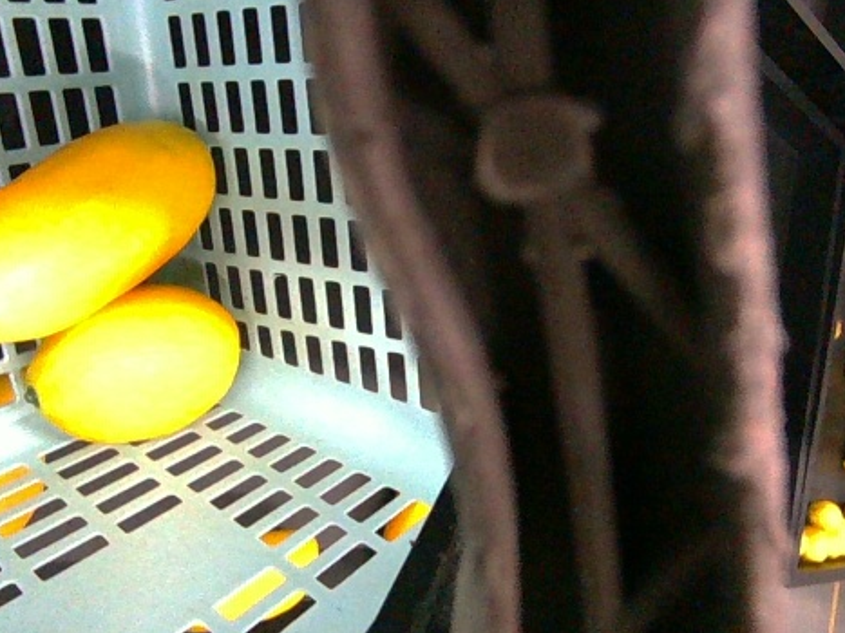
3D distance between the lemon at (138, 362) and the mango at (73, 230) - 6 cm
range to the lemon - 28 cm
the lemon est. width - 8 cm
